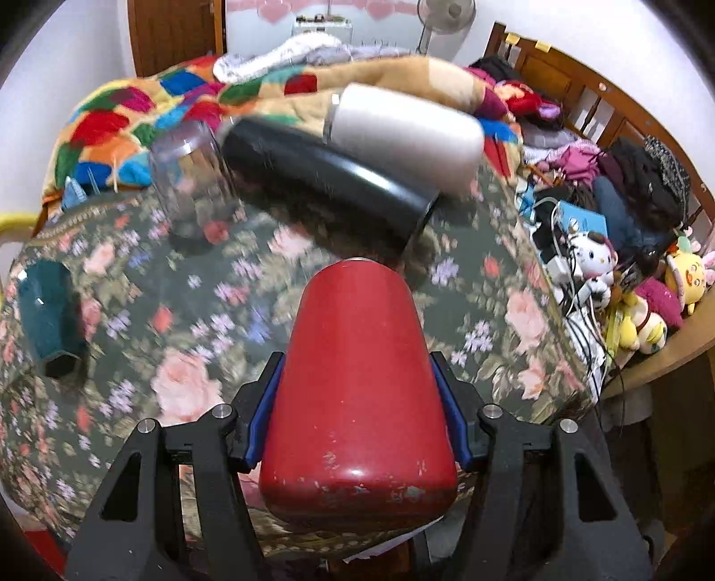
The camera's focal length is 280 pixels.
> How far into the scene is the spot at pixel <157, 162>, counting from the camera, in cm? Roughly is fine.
14
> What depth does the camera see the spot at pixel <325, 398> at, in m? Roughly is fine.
0.07
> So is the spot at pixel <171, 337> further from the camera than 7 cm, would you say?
yes
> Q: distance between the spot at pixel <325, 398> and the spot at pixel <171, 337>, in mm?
157
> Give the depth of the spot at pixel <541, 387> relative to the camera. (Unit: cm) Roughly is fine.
18
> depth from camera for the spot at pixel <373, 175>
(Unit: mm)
174
